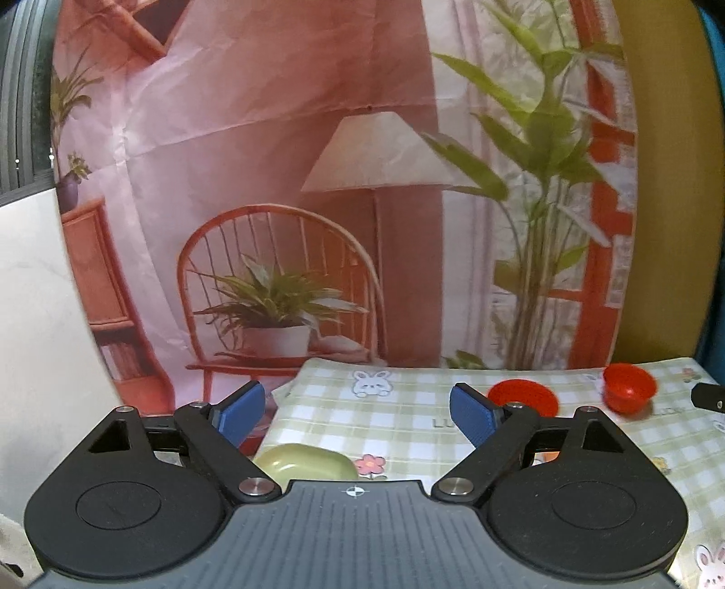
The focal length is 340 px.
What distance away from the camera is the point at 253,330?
650 millimetres

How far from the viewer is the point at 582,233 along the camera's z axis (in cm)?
46.3

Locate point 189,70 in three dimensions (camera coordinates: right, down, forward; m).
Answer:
(-0.275, -0.390, 0.414)

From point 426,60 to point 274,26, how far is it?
9.46 inches

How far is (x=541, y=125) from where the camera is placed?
401 millimetres

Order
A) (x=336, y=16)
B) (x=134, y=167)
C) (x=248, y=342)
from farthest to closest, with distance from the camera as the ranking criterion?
1. (x=248, y=342)
2. (x=134, y=167)
3. (x=336, y=16)

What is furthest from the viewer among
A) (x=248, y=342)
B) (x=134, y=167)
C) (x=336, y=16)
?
(x=248, y=342)

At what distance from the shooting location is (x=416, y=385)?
56.9 centimetres

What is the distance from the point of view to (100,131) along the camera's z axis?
0.46m

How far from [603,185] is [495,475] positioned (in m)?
0.57

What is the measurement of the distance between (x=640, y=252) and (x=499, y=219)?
308 millimetres

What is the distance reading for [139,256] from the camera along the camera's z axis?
56.7 cm

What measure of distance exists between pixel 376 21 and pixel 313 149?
0.23m

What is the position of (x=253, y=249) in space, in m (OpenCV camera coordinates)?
(-0.172, -0.091, 0.557)

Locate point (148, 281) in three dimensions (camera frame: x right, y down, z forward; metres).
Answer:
(-0.414, -0.044, 0.591)

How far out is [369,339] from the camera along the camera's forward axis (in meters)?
0.65

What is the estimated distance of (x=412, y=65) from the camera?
390mm

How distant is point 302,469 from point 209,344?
37.7 centimetres

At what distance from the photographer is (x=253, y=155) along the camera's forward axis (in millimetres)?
477

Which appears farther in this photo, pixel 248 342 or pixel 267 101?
pixel 248 342

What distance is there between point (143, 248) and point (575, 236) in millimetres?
787

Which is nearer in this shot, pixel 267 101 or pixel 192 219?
pixel 267 101

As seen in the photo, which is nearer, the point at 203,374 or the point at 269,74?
the point at 269,74
